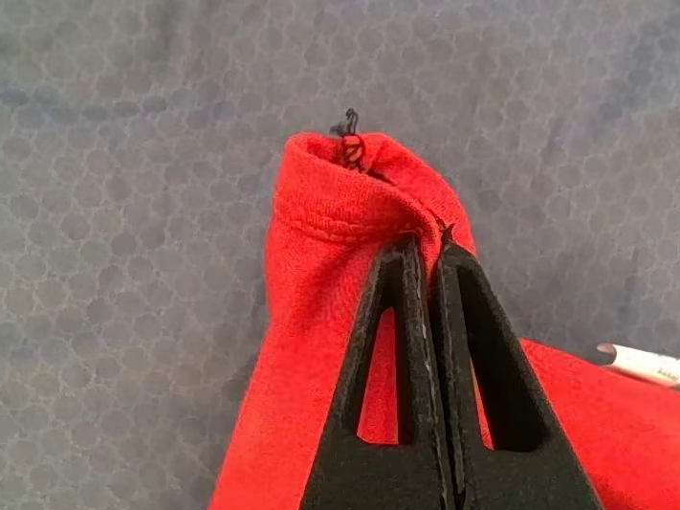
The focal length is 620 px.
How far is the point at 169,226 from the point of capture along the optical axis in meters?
0.17

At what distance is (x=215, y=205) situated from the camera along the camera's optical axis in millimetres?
176

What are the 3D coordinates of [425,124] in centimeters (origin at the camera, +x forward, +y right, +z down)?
(18.4, 2.5, -3.8)

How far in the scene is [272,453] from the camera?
0.15 m

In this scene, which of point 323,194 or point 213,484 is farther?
point 213,484

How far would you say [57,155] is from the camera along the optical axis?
0.17 meters

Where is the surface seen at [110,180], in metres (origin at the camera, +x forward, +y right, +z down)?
(0.174, -0.063, -0.020)

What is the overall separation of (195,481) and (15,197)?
3.58 inches

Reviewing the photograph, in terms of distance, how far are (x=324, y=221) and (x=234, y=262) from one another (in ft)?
0.16

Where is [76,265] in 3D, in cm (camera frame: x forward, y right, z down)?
(17.1, -7.1, 0.3)

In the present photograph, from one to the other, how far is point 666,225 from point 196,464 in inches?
6.19

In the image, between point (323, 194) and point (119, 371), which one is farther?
point (119, 371)

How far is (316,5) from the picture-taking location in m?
0.18

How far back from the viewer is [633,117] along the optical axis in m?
0.19

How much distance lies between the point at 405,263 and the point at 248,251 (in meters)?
0.07

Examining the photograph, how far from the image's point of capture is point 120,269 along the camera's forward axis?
0.565 ft

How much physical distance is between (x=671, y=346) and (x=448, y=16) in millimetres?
123

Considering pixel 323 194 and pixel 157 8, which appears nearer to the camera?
pixel 323 194

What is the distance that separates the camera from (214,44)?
17.9cm

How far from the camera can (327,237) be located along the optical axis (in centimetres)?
13.9

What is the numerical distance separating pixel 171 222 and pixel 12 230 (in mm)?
41
